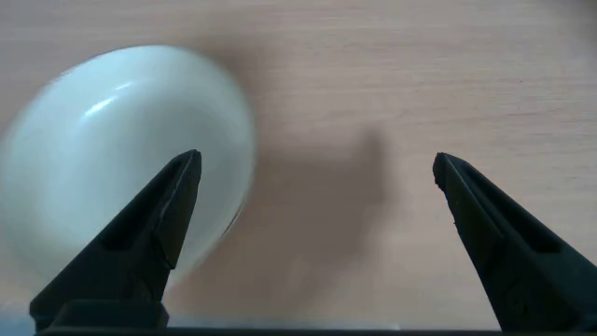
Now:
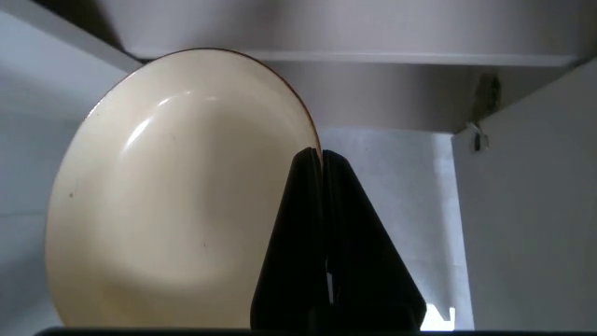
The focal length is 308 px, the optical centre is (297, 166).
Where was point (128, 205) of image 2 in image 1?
out of view
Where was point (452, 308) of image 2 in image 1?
out of view
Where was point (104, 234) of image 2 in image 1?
out of view
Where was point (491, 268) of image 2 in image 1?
out of view
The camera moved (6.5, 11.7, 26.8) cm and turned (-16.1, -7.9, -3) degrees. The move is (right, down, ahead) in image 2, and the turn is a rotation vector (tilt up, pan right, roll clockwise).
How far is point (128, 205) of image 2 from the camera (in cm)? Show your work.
Same point in image 1: out of view, so can't triangulate
Estimated depth ≈ 16.1 cm
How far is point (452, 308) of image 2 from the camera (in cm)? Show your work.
Same point in image 1: out of view, so can't triangulate
Estimated depth ≈ 59.3 cm
